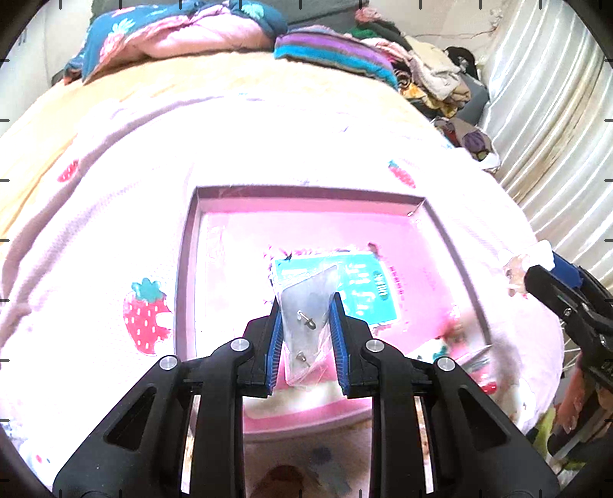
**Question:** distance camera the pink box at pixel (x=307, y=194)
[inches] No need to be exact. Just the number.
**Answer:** 10

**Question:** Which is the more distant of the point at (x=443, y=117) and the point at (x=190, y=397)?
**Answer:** point at (x=443, y=117)

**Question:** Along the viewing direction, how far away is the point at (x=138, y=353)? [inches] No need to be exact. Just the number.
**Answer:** 6

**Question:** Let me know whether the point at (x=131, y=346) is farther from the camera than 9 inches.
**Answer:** No

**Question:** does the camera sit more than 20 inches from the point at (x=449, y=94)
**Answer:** Yes

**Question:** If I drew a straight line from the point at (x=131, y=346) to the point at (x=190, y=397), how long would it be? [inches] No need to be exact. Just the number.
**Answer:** 6

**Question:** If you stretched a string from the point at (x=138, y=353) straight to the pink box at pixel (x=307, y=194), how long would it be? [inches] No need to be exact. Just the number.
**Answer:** 9

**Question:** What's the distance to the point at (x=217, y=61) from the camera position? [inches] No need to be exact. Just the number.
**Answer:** 25

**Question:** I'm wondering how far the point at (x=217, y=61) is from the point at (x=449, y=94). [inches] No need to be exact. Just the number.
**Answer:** 58

